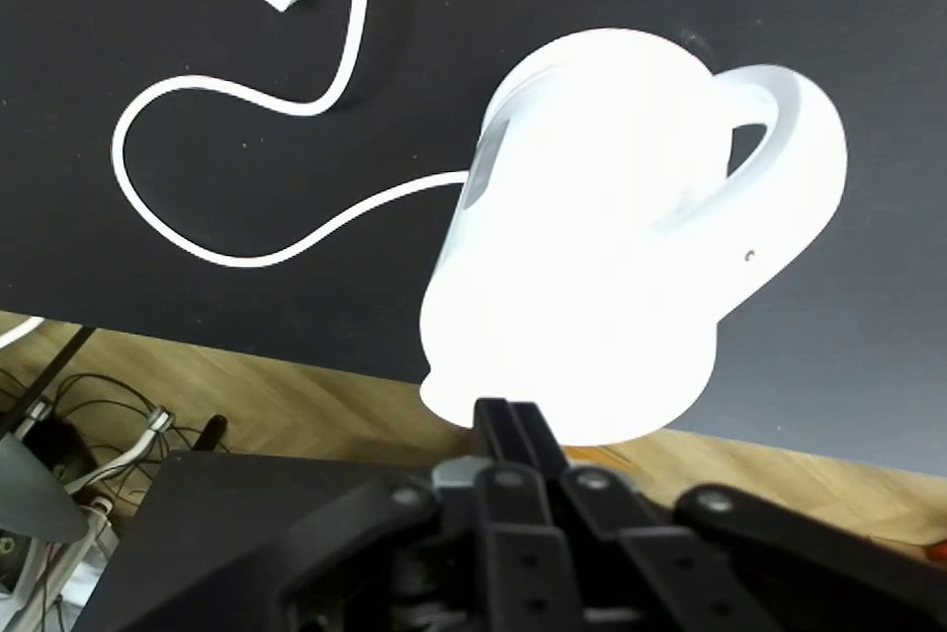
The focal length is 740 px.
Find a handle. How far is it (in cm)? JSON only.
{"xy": [748, 229], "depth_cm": 25.5}
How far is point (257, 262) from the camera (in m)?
0.58
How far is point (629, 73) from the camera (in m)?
0.36
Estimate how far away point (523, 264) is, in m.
0.29
